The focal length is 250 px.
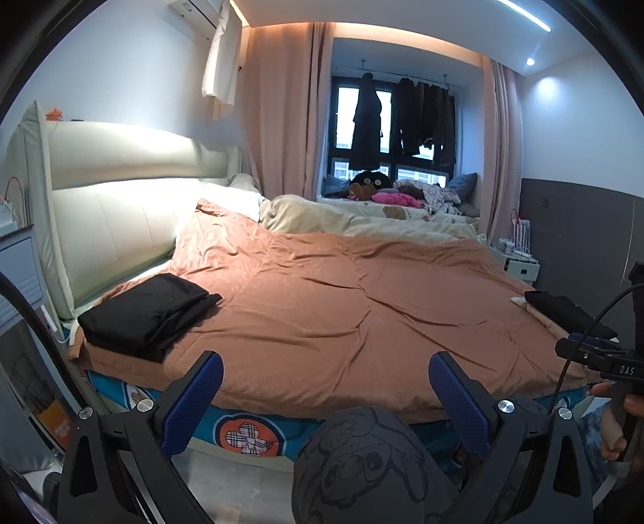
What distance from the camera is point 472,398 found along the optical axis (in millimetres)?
70

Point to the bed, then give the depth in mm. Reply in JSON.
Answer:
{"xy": [241, 435], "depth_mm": 406}

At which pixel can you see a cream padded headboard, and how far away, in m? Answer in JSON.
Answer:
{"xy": [117, 225], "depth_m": 0.622}

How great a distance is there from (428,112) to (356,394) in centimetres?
245.6

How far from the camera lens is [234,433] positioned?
404 mm

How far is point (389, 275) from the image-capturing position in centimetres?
88.3

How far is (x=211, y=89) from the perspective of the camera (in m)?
0.90

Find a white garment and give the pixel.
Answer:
(219, 60)

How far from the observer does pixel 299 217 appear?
4.377ft

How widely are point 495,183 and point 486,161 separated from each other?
0.22m

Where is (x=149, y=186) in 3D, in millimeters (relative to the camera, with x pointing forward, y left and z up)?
(800, 727, 388)

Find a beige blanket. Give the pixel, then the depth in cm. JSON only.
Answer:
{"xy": [345, 222], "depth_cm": 143.1}

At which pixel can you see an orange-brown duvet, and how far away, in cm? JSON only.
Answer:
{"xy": [342, 306], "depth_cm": 63.9}

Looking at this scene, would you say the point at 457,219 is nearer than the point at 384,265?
No

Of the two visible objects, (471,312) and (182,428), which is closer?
(182,428)

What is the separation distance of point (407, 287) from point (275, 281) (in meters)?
0.43

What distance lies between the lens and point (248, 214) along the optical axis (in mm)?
1272

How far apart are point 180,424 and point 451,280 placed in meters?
0.97

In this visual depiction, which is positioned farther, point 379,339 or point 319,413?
point 379,339

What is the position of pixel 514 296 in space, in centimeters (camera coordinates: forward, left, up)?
(74.0, -74.3, -6.9)

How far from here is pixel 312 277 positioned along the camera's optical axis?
0.83 m

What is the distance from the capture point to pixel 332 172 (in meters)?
2.60
